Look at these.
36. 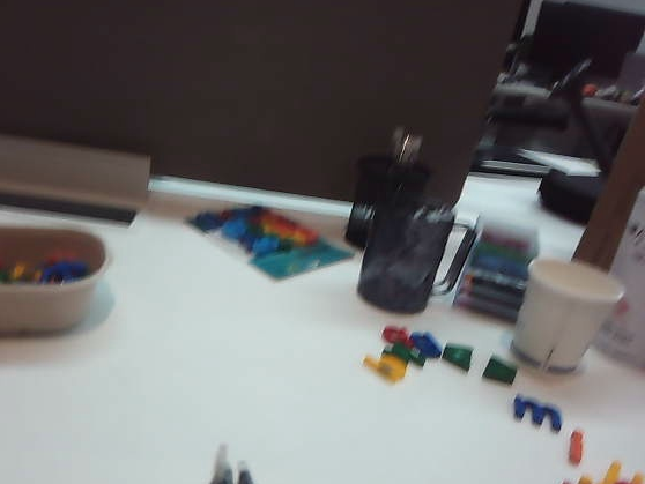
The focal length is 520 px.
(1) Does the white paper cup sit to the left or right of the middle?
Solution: right
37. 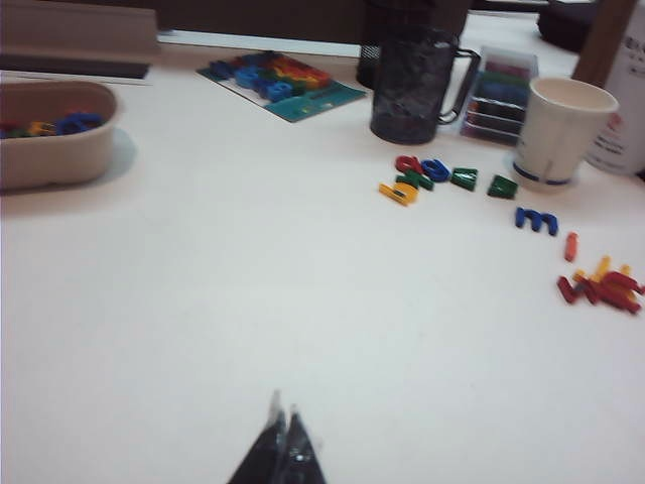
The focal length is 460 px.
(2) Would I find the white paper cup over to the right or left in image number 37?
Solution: right
